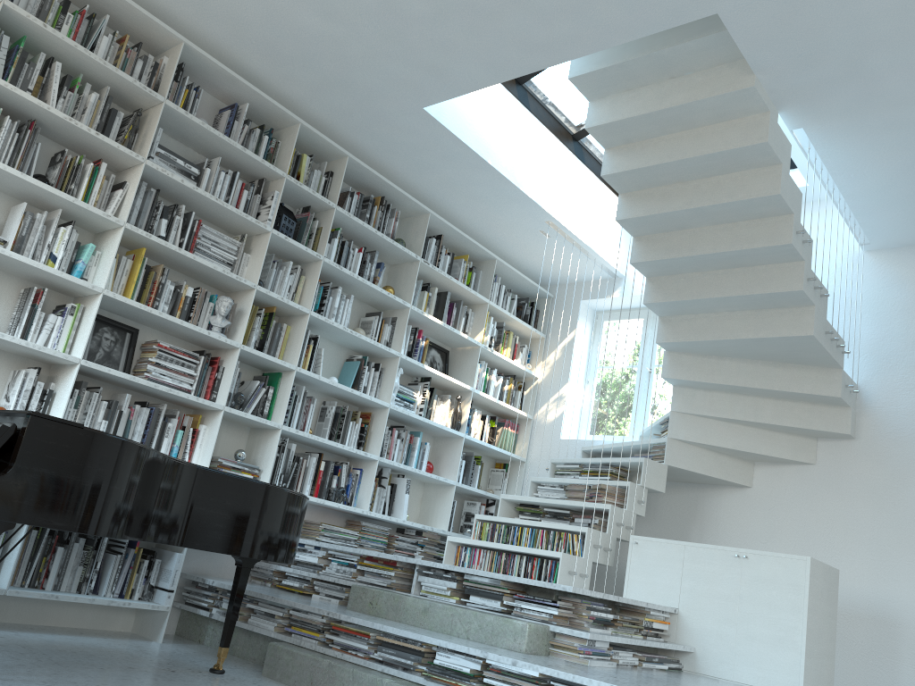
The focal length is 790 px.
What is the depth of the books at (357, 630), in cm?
365.9
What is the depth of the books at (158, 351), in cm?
443.3
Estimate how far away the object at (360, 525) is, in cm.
553.6
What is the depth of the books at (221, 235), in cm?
467.5
